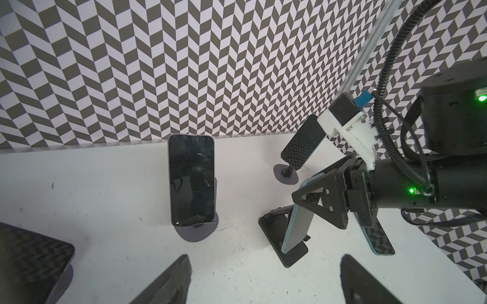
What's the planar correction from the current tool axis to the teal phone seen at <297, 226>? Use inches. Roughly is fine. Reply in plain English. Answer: Shift 3 inches to the right and 5 inches down.
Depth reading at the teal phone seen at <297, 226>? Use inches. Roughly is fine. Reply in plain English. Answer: The depth is 12 inches.
